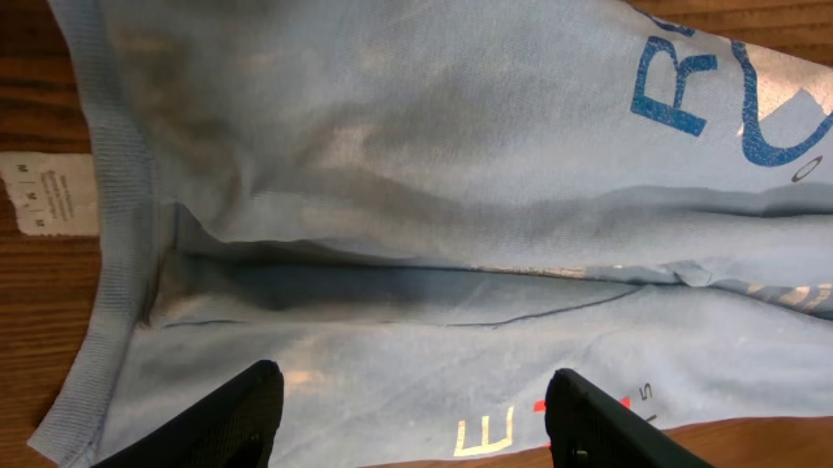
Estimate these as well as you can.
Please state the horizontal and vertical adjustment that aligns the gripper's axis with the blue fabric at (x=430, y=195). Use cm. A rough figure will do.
Translate 0 centimetres right and 2 centimetres up.
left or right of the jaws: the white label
Left, that's it.
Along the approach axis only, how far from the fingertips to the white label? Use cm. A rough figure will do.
That'd be 5 centimetres.
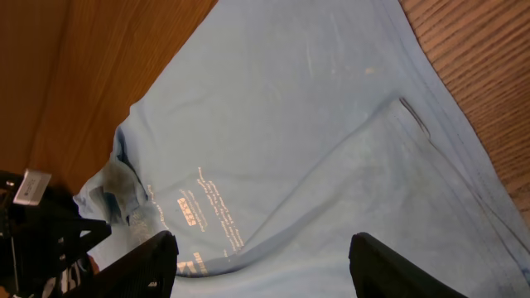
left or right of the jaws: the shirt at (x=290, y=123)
Right, that's it.
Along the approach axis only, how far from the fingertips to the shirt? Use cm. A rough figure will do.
That'd be 17 centimetres.
